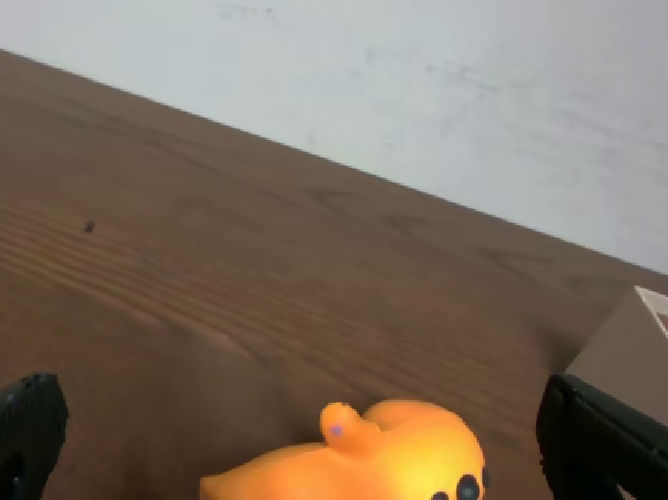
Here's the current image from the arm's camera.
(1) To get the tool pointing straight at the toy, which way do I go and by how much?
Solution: 0.046m right, 0.108m down
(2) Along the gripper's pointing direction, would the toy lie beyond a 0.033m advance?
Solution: yep
